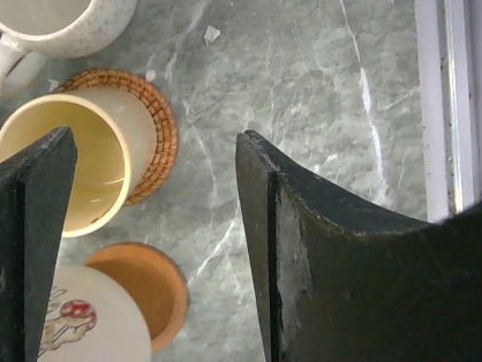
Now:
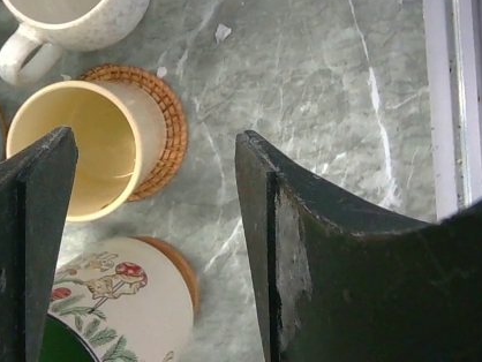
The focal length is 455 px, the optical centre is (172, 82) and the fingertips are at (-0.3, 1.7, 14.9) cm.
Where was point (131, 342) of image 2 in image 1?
[124, 345]
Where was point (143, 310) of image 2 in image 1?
[135, 314]
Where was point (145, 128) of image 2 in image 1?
[136, 134]
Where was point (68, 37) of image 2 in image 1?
[52, 47]
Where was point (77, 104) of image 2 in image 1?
[66, 115]
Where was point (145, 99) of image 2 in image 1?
[134, 104]
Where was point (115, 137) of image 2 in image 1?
[106, 144]
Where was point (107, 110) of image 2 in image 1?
[97, 118]
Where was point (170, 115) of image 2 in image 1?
[159, 119]
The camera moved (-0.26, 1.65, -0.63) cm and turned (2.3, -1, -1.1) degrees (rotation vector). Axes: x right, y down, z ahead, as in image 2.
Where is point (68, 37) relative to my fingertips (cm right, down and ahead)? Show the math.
Same point in image 1: (52, 47)
Lens distortion: small
Without the rotation = (52, 47) rotated by (-2.3, 1, 1.1) degrees = (61, 63)
Parallax in y = 63 - 37 = 26 px
Pixels from centre = 63 - 82 = -19 px
Depth = (focal length × move down - pixels from centre × move ahead) / parallax = (455 × 1.65 - (-19) × (-0.63)) / 26 = (750.75 - 11.97) / 26 = 738.78 / 26 = 28.4 cm
Right of the camera = (x - centre x) × depth / focal length = (68 - 172) × 28.4 / 455 = -6.5 cm
Down from the camera = (y - centre y) × depth / focal length = (37 - 82) × 28.4 / 455 = -2.8 cm
Offset = (right, down, depth) - fingertips = (-6.5, -2.8, 28.4) - (-0.3, 1.7, 14.9) = (-6.2, -4.5, 13.5) cm
Between the fingers? no
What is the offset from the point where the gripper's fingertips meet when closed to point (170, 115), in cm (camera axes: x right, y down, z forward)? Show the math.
Same point in image 1: (159, 119)
Lens distortion: small
Without the rotation = (159, 119) rotated by (-2.3, 1, 1.1) degrees = (166, 137)
Parallax in y = 137 - 115 = 22 px
Pixels from centre = 137 - 82 = 55 px
Depth = (focal length × move down - pixels from centre × move ahead) / parallax = (455 × 1.65 - 55 × (-0.63)) / 22 = (750.75 - (-34.65)) / 22 = 785.4 / 22 = 35.7 cm
Right of the camera = (x - centre x) × depth / focal length = (170 - 172) × 35.7 / 455 = -0.2 cm
Down from the camera = (y - centre y) × depth / focal length = (115 - 82) × 35.7 / 455 = 2.6 cm
Offset = (right, down, depth) - fingertips = (-0.2, 2.6, 35.7) - (-0.3, 1.7, 14.9) = (0.1, 0.9, 20.8) cm
Between the fingers? no
